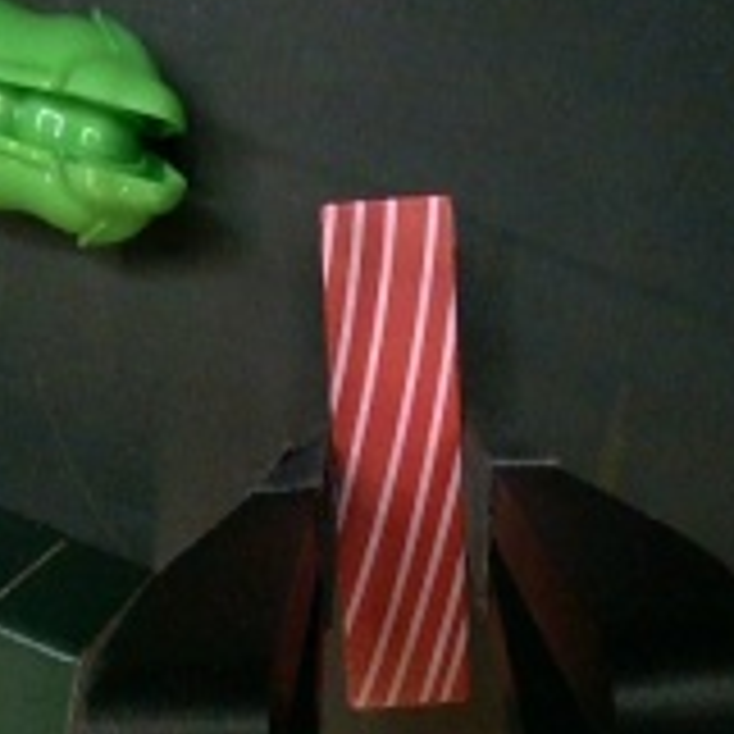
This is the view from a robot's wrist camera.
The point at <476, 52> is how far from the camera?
Roughly 5.7 inches from the viewpoint.
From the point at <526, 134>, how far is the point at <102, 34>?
3.3 inches
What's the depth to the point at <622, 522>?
3.8 inches or so.
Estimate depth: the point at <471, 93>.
It's about 5.8 inches away.
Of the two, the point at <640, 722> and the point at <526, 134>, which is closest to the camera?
The point at <640, 722> is closer.
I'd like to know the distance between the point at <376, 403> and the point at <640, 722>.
Around 2.6 inches.
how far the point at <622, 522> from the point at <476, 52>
That's roughly 3.2 inches.
